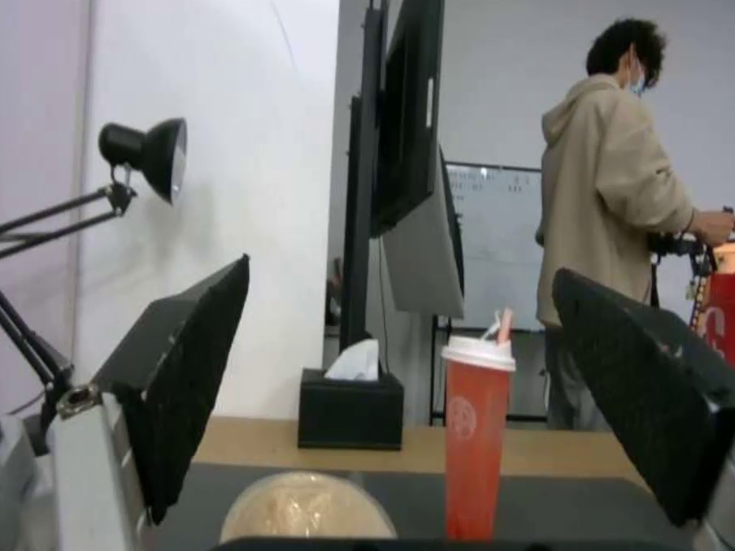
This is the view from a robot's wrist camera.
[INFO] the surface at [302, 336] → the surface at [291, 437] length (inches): 6.9
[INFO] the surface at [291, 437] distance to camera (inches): 30.0
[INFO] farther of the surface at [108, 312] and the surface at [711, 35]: surface at [711, 35]
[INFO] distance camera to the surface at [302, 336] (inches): 34.5
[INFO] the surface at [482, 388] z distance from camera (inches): 17.5
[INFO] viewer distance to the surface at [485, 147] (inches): 119.3
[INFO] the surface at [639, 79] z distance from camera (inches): 54.3
